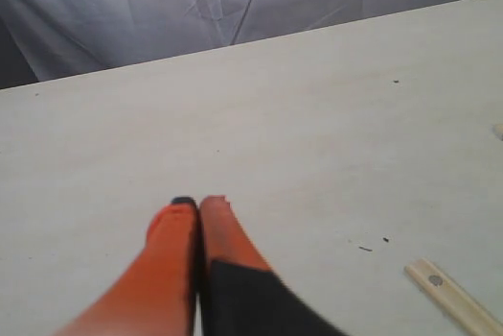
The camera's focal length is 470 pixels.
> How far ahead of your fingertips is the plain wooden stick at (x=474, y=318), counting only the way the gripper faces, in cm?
Around 11.8 centimetres forward.
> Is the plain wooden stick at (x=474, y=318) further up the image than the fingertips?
No.
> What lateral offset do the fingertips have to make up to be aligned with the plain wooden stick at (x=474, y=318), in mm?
Should be 164 millimetres to the right.
